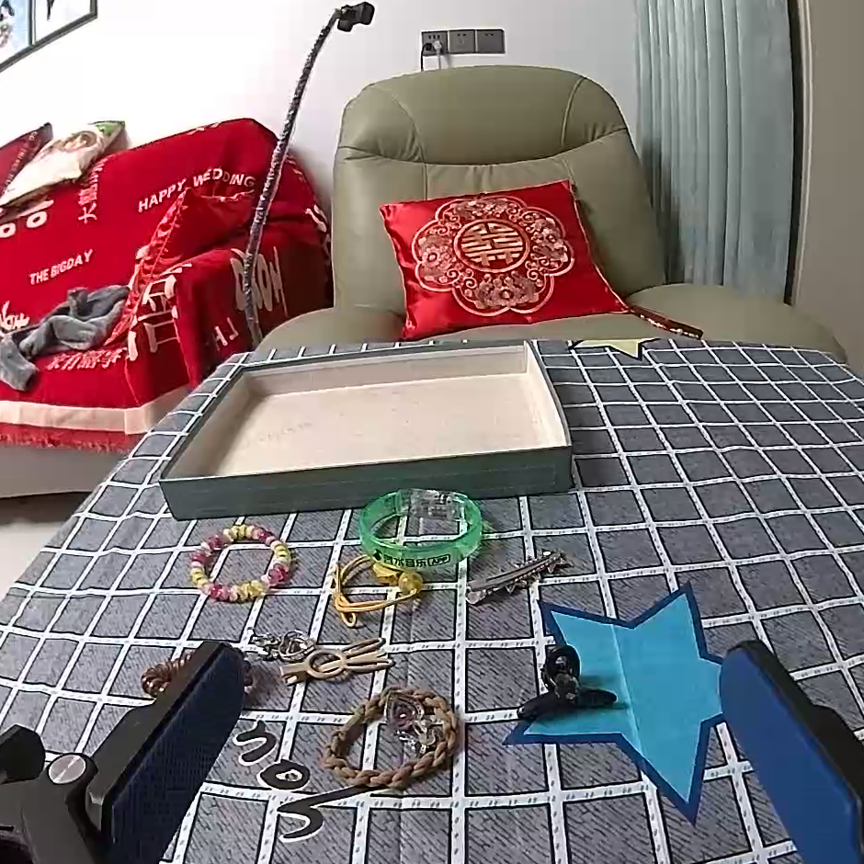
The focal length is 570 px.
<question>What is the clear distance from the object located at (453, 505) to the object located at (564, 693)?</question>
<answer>8.9 cm.</answer>
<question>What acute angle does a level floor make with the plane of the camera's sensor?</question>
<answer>62°.</answer>
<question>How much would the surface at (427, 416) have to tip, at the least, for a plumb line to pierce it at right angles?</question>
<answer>1°.</answer>
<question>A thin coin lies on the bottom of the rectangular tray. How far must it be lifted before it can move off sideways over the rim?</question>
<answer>3.0 cm.</answer>
